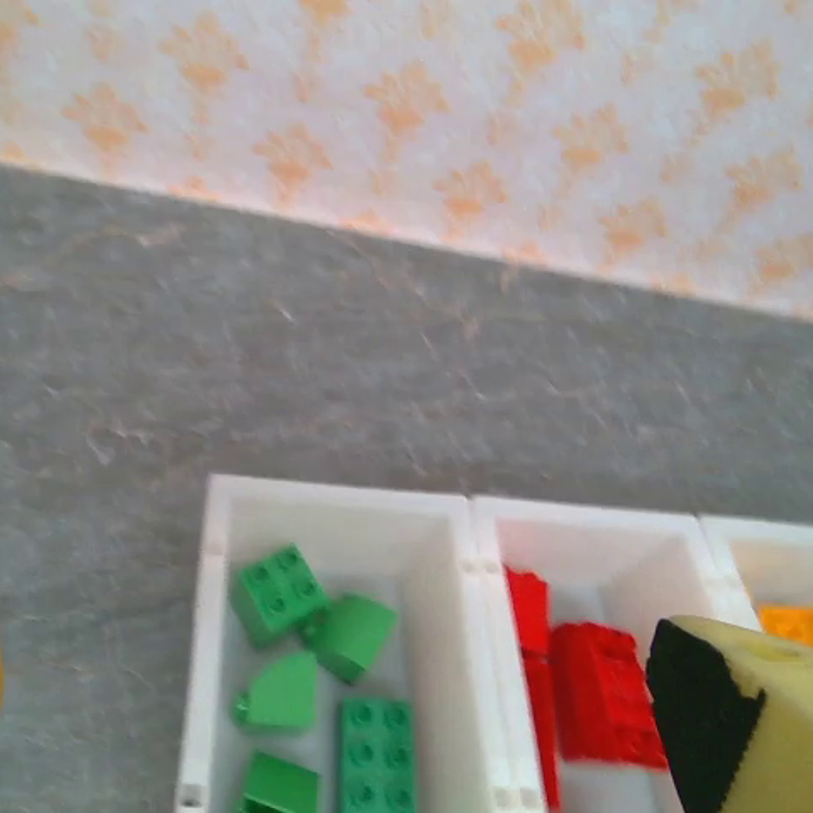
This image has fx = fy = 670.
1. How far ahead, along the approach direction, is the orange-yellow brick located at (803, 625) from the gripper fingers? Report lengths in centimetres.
Something like 21.4 centimetres.
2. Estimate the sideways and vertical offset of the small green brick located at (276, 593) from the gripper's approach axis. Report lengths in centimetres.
The sideways and vertical offset from the gripper's axis to the small green brick located at (276, 593) is 1.8 centimetres to the left and 13.8 centimetres down.
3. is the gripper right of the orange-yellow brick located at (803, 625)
no
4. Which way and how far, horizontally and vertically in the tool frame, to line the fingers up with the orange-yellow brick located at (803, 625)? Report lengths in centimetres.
The gripper should go 27.3 centimetres to the right and 19.9 centimetres down.
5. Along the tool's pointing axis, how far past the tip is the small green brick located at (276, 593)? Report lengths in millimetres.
169 millimetres forward.
